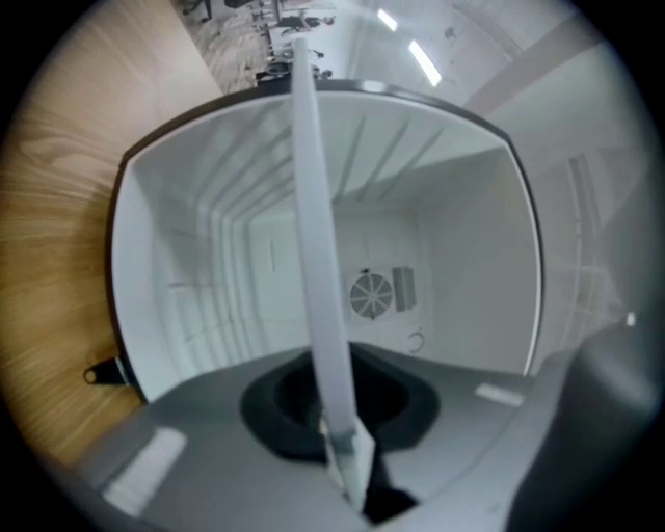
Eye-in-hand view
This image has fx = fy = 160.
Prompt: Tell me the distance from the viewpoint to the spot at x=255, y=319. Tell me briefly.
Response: 10.0 inches from the camera.

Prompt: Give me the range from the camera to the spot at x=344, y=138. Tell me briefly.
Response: 4.7 inches or so.

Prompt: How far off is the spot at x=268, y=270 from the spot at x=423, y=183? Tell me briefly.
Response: 11.2 inches

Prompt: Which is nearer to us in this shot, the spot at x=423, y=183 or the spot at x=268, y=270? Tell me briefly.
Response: The spot at x=423, y=183 is nearer the lens.

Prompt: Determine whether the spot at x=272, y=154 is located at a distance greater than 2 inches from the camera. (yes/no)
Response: yes

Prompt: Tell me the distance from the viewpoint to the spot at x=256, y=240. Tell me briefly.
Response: Its depth is about 10.3 inches.

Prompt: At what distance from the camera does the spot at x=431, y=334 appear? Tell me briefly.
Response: Its depth is about 11.2 inches.

